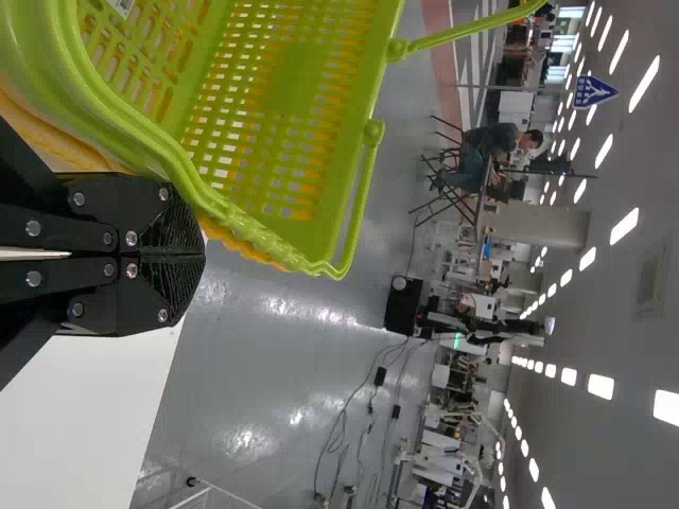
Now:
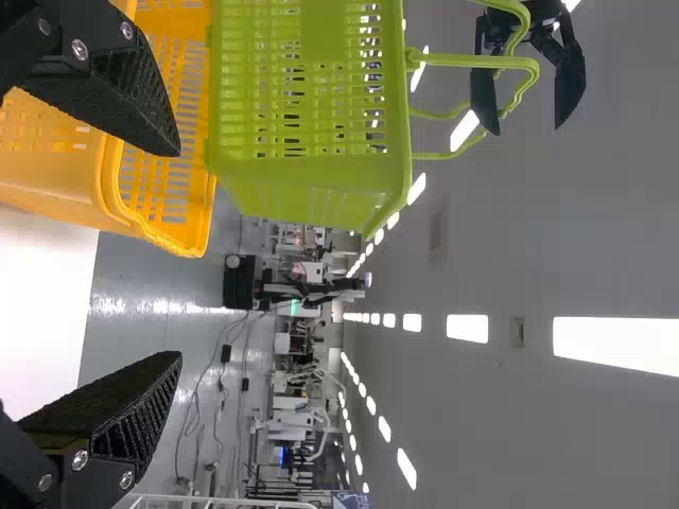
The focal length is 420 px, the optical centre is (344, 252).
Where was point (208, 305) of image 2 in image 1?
[368, 324]
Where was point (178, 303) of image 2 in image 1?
[339, 318]
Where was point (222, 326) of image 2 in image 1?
[380, 347]
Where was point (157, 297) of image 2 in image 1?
[319, 308]
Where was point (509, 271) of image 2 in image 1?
out of view
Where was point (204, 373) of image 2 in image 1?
[355, 392]
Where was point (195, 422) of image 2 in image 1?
[340, 440]
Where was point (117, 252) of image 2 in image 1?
hidden
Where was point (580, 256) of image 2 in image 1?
out of view
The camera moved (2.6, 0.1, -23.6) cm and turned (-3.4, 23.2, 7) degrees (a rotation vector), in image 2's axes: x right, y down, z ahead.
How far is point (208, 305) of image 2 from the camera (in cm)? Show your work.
Match in image 1: (368, 324)
Lens distortion: small
Corrected for the turn = (368, 324) rotated by (3.4, -23.2, -7) degrees = (200, 309)
Disparity in x = 200 − 208 = -8 px, too small to triangulate
Estimated depth ≈ 392.4 cm
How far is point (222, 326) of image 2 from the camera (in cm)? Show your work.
Match in image 1: (380, 347)
Lens distortion: small
Corrected for the turn = (380, 347) rotated by (3.4, -23.2, -7) degrees = (217, 330)
Disparity in x = 217 − 222 = -5 px, too small to triangulate
Estimated depth ≈ 450.4 cm
